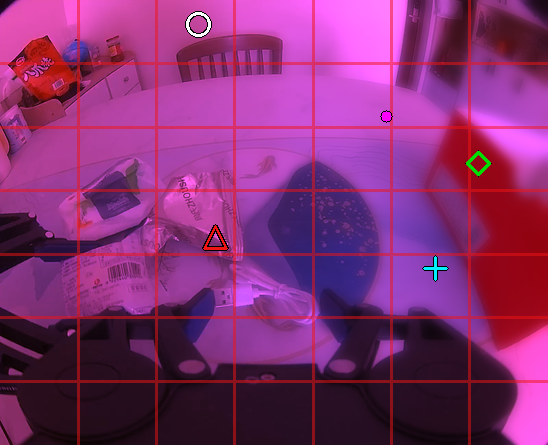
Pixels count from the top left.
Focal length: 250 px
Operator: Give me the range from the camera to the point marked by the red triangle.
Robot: around 195 millimeters
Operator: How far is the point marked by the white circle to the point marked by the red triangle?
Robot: around 1125 millimeters
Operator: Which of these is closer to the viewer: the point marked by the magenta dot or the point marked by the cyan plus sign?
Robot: the point marked by the cyan plus sign
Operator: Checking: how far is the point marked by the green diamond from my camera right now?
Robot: around 162 millimeters
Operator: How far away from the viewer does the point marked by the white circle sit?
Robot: around 793 millimeters
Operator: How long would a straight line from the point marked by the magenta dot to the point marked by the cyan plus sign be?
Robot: around 298 millimeters
